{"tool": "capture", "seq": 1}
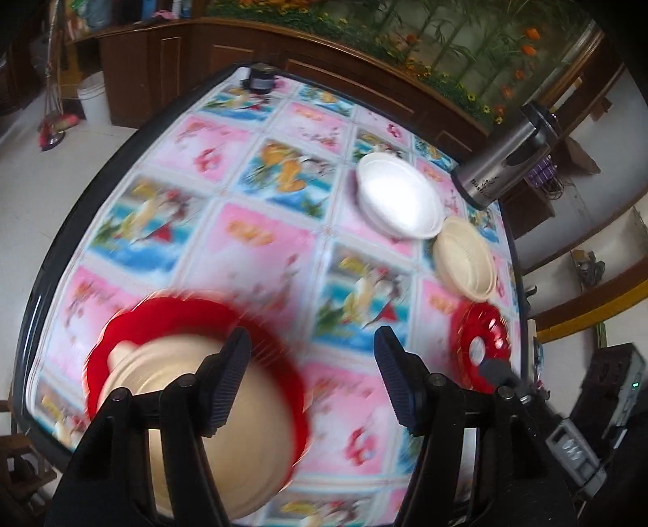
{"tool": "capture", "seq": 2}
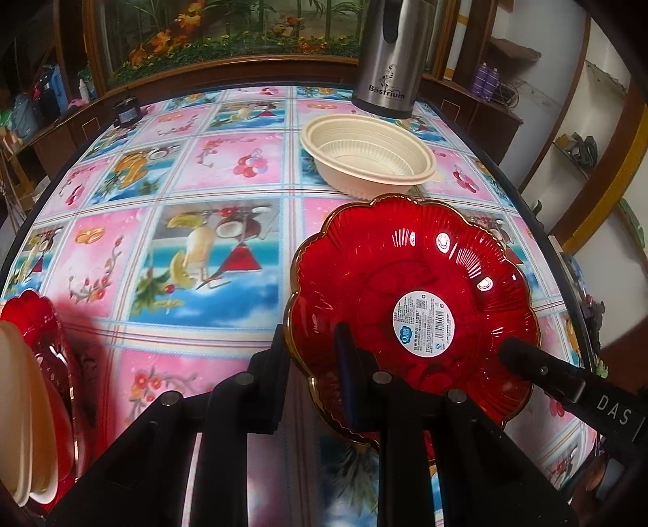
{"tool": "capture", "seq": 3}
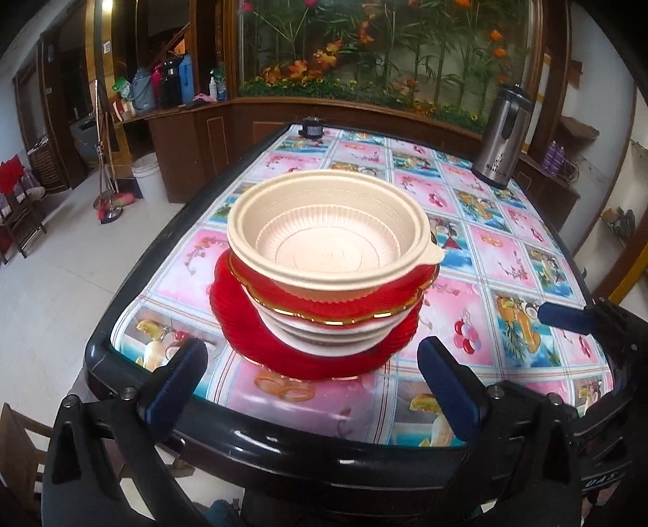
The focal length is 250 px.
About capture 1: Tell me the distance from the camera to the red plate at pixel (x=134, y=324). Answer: 17.6 cm.
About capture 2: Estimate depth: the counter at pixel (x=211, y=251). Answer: 19.6 cm.
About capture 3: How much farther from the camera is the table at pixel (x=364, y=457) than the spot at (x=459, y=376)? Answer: 8.9 cm.
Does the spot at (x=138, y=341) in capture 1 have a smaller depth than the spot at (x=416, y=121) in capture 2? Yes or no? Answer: Yes.
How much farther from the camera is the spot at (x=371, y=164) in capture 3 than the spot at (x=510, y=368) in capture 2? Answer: 42.7 cm.
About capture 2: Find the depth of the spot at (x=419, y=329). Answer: 13.7 cm.
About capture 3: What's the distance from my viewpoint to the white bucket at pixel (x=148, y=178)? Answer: 154.4 cm.
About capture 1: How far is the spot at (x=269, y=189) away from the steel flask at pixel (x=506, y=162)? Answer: 46.5 cm.
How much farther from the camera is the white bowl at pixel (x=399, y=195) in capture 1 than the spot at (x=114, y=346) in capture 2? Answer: 23.4 cm.
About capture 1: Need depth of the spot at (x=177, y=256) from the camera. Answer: 25.0 cm.
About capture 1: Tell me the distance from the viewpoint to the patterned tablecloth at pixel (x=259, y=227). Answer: 29.4 cm.
